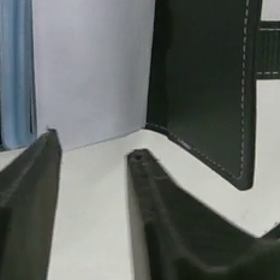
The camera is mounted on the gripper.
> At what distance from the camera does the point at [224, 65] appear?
0.167 m
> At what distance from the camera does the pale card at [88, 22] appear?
0.190 m
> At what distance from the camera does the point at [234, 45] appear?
0.161 m
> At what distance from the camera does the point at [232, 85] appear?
0.165 m
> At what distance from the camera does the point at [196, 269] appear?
0.055 m
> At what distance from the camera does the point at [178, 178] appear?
0.258 m
